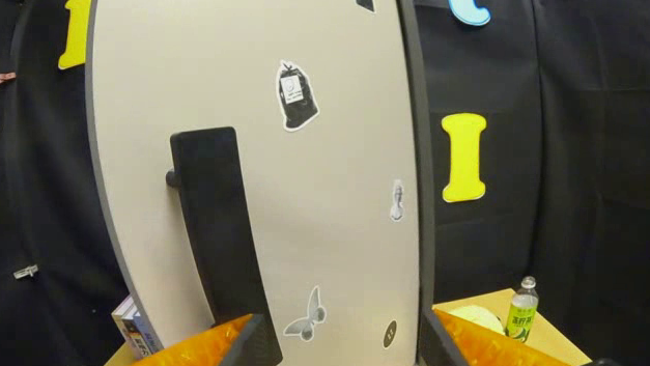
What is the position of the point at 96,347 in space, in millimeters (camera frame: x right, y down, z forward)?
(-789, 648, 837)

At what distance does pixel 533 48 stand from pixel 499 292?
0.96m

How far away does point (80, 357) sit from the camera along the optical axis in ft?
2.61

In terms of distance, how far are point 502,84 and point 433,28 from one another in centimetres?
30.9

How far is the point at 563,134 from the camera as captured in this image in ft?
3.09

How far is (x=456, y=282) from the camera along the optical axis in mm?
1075

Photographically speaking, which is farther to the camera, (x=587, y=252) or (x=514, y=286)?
(x=514, y=286)

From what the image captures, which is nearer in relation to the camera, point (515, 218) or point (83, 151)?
point (83, 151)

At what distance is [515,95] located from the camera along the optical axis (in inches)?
38.55

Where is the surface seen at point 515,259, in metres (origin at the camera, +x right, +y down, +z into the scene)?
(0.703, 0.329, 1.091)

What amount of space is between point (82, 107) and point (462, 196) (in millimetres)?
1222

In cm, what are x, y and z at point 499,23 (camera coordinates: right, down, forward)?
(58.8, -62.5, 92.9)

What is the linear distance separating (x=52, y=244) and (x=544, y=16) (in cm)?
187.3

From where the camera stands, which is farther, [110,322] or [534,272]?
[534,272]

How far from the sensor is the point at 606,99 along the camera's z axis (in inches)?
29.78

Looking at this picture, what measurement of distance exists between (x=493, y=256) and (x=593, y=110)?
67.5 cm

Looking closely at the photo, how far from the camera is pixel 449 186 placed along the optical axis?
100.6 centimetres

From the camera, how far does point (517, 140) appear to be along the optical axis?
1.01m

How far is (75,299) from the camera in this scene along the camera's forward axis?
32.28 inches

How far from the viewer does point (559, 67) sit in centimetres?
90.2

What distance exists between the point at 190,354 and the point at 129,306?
618 millimetres
